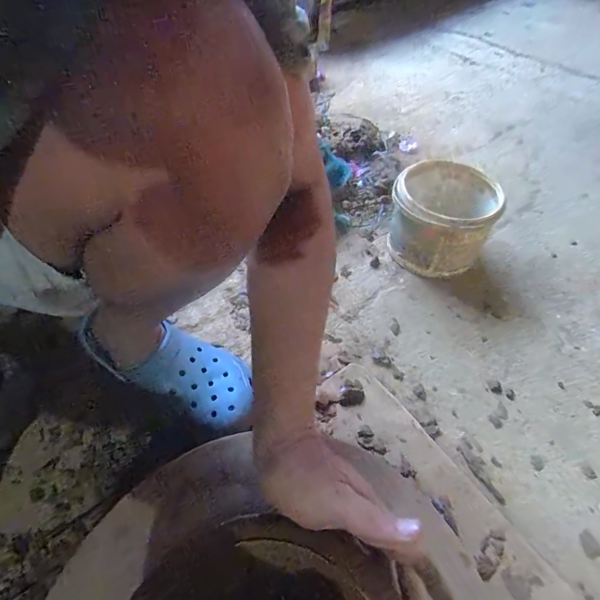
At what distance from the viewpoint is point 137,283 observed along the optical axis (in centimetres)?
32.1

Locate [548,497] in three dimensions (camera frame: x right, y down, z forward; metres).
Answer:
(0.319, 0.253, 0.483)

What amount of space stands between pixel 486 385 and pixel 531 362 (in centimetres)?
9.2

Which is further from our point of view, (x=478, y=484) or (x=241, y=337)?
(x=241, y=337)

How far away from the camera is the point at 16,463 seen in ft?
1.647

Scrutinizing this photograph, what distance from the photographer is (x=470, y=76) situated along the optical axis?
1239 millimetres

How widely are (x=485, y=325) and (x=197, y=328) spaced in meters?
0.489

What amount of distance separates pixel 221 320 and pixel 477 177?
51.6 centimetres

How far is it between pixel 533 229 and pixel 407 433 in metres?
0.560

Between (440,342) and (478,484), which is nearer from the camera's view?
(478,484)

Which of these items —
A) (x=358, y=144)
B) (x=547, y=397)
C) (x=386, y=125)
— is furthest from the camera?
(x=386, y=125)

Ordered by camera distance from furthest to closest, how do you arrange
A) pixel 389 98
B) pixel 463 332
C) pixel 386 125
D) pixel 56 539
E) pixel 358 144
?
pixel 389 98 → pixel 386 125 → pixel 358 144 → pixel 463 332 → pixel 56 539

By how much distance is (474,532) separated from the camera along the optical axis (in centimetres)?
45.1

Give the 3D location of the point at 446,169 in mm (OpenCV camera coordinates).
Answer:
(278, -248, 715)

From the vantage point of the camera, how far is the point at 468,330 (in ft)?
2.108

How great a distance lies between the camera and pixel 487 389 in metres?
0.576

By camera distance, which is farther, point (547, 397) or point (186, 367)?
point (547, 397)

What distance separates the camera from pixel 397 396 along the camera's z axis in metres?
0.559

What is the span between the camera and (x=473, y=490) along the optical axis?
0.483 meters

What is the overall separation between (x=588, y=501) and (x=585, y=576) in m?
0.085

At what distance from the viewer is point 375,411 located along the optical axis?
21.18 inches

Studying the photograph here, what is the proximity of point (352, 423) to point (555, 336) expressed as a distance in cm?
38.2

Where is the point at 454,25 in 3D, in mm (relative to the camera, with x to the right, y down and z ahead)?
(556, -987, 1357)
